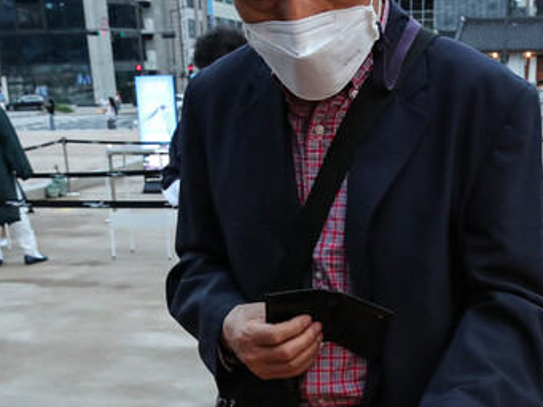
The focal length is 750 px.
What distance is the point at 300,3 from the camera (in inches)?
46.9

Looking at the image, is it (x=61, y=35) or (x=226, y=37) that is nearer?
(x=226, y=37)

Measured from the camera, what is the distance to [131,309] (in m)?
5.11

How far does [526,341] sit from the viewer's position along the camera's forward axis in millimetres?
1175

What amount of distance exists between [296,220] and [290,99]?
0.76 feet

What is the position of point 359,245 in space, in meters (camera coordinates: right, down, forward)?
(0.14, 0.07, 1.21)

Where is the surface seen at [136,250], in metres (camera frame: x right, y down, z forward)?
(-1.28, 0.45, 6.99)

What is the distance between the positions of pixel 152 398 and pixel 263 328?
8.87 ft

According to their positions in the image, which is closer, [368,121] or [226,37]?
[368,121]

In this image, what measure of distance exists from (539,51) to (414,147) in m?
34.4

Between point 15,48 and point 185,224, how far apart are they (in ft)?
174

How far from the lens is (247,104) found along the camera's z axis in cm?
135

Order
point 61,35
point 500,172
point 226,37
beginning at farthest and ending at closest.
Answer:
1. point 61,35
2. point 226,37
3. point 500,172

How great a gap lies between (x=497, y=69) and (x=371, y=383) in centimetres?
55

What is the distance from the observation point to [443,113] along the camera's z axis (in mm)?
1224

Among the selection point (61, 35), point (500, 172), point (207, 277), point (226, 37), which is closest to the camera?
point (500, 172)

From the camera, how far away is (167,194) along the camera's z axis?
5.49m

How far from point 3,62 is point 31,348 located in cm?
5027

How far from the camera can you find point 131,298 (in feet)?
17.6

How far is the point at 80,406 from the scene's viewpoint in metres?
3.60

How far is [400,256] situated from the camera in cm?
120

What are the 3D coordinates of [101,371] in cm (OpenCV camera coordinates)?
(-95, 93, 404)

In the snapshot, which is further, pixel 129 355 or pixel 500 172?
pixel 129 355
